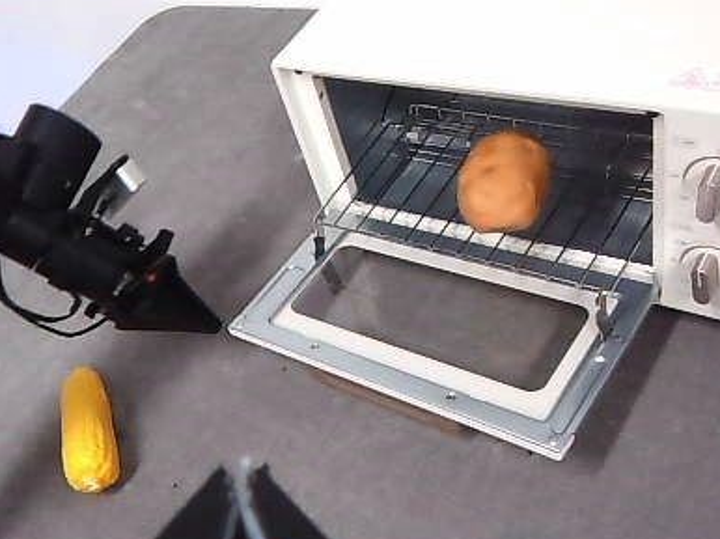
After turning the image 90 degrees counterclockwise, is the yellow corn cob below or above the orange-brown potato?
below
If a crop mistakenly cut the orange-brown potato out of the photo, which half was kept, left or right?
left
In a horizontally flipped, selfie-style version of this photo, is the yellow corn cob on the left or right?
right
